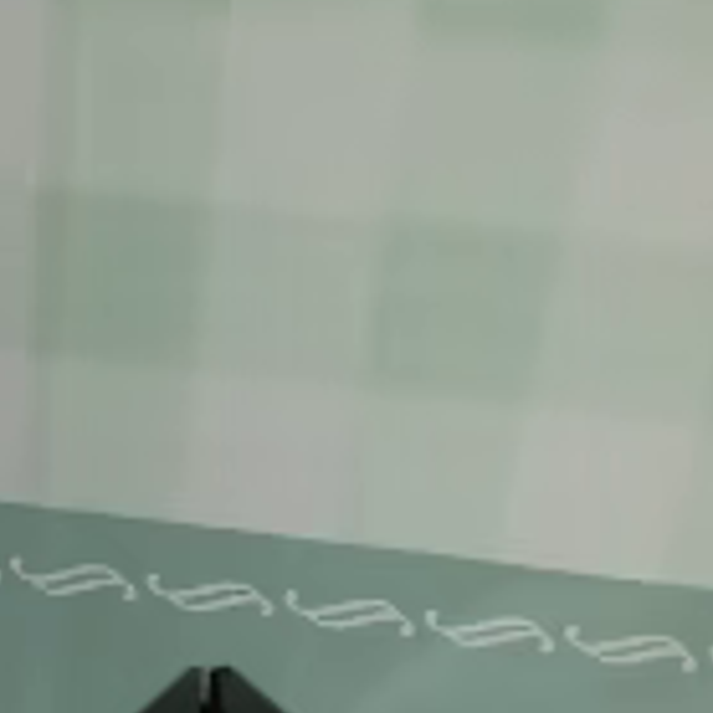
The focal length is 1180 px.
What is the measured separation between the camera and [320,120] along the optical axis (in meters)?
0.28

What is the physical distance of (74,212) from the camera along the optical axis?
28.3 cm

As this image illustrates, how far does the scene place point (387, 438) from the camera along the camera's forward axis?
0.981 feet

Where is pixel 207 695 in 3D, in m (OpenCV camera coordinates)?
(-0.022, 0.052, 0.176)

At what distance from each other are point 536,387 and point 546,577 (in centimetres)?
5.1

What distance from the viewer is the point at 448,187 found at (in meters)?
0.28

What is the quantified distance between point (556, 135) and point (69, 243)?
11.7 cm

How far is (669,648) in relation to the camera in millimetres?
315

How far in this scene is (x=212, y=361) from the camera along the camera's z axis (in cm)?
29.2

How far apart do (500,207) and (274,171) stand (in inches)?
2.10

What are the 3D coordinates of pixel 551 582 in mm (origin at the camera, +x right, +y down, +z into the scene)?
(50, 59, 309)

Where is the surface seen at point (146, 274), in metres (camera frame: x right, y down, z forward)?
(-0.051, -0.020, 0.287)

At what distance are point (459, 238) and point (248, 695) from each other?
0.470 ft

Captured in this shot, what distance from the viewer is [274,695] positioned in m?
0.31

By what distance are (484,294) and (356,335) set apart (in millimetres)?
32

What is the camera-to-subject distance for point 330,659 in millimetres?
312

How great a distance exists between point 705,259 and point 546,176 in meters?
0.04

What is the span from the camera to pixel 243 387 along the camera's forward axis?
294mm
